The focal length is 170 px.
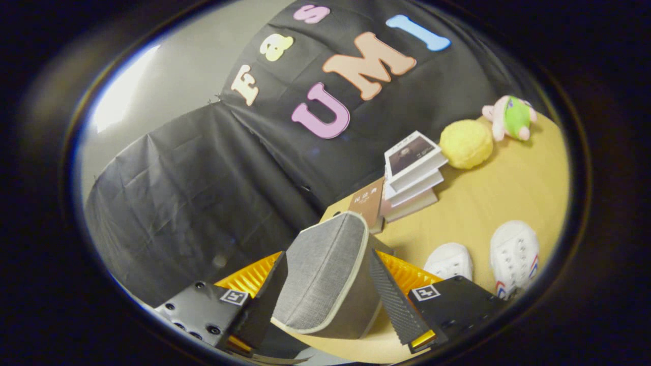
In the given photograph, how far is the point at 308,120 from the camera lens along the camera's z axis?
0.867 m

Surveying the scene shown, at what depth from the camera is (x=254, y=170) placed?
1012 mm

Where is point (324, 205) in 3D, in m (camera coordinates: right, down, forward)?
(-0.030, 0.127, 1.138)

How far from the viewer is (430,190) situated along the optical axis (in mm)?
377

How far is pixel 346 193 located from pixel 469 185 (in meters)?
0.797

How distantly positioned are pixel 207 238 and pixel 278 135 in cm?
83.0

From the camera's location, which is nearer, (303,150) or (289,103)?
(289,103)

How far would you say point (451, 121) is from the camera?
0.541 m

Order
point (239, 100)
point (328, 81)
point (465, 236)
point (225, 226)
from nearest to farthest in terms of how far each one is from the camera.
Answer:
point (465, 236) → point (328, 81) → point (225, 226) → point (239, 100)

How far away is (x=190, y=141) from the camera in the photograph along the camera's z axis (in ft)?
2.619

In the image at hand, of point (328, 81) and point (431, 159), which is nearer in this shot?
point (431, 159)

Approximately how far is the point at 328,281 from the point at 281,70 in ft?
3.544

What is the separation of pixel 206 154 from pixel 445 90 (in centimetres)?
138.3

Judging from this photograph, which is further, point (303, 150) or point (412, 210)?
point (303, 150)

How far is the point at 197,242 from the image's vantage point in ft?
2.047

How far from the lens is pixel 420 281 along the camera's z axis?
81 mm

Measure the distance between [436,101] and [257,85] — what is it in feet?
3.384

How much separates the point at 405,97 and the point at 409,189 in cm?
51.7

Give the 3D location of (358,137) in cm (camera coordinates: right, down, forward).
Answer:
(15.5, -31.0, 82.0)

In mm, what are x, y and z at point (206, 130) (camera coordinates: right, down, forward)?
(-892, -493, 894)

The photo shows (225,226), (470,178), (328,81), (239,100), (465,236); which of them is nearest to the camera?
(465,236)

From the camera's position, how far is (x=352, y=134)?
822 millimetres

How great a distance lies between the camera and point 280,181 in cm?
102.8
